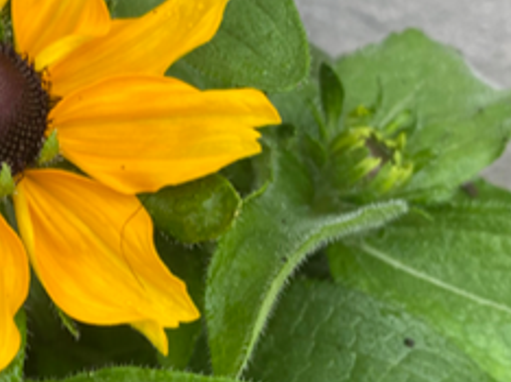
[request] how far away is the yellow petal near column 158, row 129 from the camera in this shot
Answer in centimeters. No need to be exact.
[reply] 22 centimeters
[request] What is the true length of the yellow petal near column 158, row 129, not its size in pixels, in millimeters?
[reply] 29 millimeters
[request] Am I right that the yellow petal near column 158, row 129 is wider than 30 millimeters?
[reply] no
